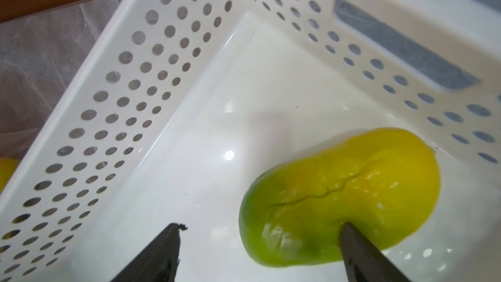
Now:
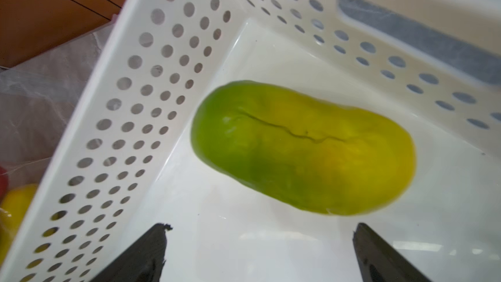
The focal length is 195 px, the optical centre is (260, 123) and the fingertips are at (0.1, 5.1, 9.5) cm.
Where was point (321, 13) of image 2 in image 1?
[318, 14]
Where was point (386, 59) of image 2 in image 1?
[368, 61]
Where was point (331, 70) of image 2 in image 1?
[319, 68]
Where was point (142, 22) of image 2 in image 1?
[148, 2]
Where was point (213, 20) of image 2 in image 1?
[215, 8]
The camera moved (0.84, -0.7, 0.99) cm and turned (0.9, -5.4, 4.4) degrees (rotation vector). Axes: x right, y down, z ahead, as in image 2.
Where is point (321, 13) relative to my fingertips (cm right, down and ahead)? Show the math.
Match in image 1: (318, 14)
Lens distortion: small
With the camera's turn undone = (318, 14) rotated by (-0.9, 5.4, -4.4) degrees = (329, 10)
Disparity in x = 329 - 321 = 8 px, too small to triangulate
Depth by eye ≈ 10.1 cm
Right of the camera ≈ 3.2 cm
Down from the camera ≈ -5.3 cm
From the fingertips = (right, down, depth) - fingertips = (3.2, -5.3, 10.1) - (0.1, 5.1, 9.5) = (3.1, -10.4, 0.6) cm
Would closing now pinch that exact spot? no
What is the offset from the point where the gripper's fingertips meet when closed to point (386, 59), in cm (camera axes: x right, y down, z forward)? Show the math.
Match in image 1: (368, 61)
Lens distortion: small
With the camera's turn undone = (368, 61) rotated by (-0.9, 5.4, -4.4) degrees = (387, 52)
Disparity in y = 52 - 59 = -7 px, too small to triangulate
Depth by eye ≈ 9.9 cm
Right of the camera ≈ 6.4 cm
Down from the camera ≈ -3.0 cm
From the fingertips = (right, down, depth) - fingertips = (6.4, -3.0, 9.9) - (0.1, 5.1, 9.5) = (6.3, -8.1, 0.4) cm
Would closing now pinch that exact spot? no
